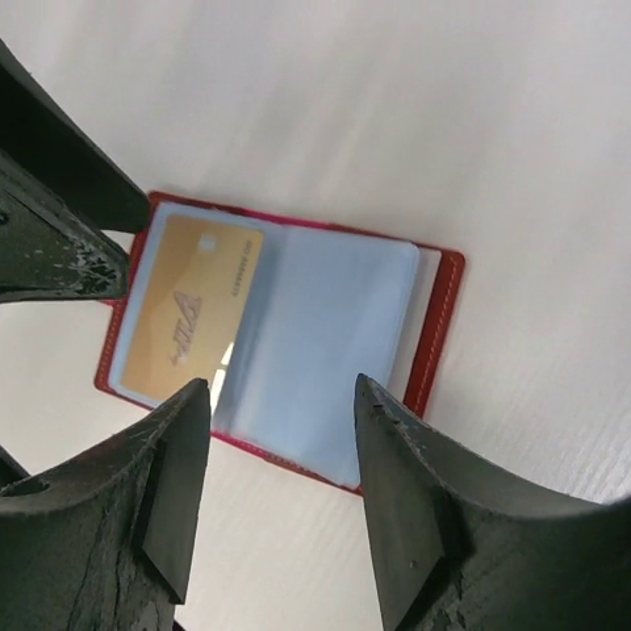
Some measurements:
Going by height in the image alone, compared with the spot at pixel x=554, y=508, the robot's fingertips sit higher.
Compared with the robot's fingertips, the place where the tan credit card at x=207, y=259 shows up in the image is higher.
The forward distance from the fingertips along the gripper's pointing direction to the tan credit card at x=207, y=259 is 0.093 meters.
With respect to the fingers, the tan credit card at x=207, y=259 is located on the left.
